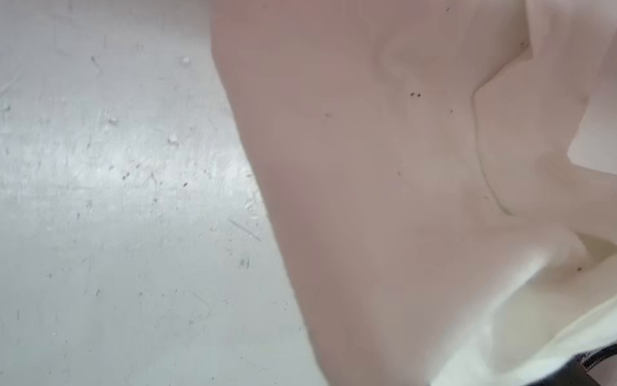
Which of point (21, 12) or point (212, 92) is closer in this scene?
point (21, 12)

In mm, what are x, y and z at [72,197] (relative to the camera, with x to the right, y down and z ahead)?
(-85, 0, 181)

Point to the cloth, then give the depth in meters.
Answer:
[401, 35], 0.195 meters

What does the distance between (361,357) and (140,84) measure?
0.128m

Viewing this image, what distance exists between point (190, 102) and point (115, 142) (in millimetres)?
30

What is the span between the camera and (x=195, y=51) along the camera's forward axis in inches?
6.76

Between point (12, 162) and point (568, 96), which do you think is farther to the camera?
point (568, 96)

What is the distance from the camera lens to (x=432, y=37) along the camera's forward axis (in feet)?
0.668

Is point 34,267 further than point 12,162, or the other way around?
point 34,267

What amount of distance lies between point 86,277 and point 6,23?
95 mm

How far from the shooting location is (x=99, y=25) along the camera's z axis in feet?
0.515

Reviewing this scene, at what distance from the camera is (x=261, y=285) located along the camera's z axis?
0.783 ft

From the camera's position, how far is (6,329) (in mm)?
197

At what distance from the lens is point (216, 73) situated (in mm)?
178

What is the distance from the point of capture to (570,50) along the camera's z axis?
0.242 m

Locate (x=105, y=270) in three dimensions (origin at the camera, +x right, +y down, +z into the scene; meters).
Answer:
(-0.081, 0.028, 0.201)

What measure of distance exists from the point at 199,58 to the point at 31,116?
0.057 metres

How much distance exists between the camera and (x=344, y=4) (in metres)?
0.179
